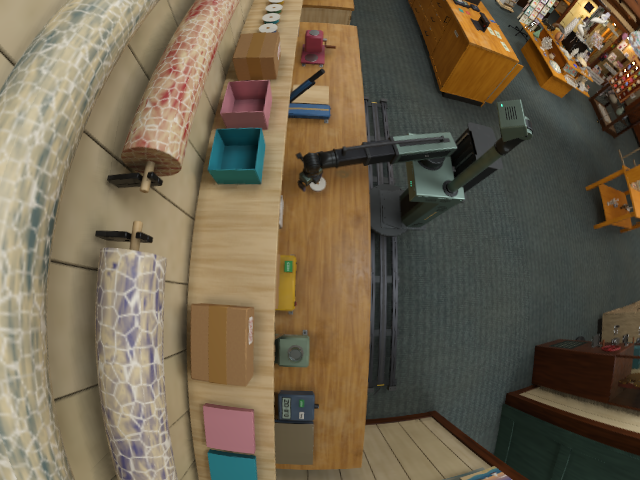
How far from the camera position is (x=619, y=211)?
2343mm

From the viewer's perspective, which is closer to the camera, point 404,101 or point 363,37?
point 404,101

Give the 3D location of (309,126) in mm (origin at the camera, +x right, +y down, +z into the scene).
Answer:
(-60, -651, 1467)

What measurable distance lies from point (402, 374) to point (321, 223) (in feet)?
5.19

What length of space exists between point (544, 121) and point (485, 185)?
2.04 metres

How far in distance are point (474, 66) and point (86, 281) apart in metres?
3.27

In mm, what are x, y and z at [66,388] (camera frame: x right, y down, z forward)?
(-373, 218, 231)

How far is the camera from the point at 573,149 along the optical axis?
9.138 ft

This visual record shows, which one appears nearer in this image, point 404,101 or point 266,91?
point 266,91

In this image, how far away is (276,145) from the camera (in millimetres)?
827

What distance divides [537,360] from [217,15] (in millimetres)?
3517

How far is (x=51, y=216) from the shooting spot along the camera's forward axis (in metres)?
0.14

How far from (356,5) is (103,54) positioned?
4.51 meters

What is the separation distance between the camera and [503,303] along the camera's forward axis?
2231 mm

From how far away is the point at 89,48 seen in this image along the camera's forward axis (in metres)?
0.14

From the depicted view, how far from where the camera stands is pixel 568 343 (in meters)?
1.88

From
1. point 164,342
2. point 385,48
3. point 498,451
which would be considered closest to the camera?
point 164,342

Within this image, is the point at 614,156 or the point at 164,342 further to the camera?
the point at 614,156

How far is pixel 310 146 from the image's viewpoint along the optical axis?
143.9cm

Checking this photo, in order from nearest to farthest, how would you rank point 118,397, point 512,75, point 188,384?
point 118,397 < point 188,384 < point 512,75

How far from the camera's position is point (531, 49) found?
293.9 centimetres

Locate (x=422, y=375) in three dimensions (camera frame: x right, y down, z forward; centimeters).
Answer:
(89.6, 118.5, 206.1)

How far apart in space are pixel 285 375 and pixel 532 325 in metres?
2.66
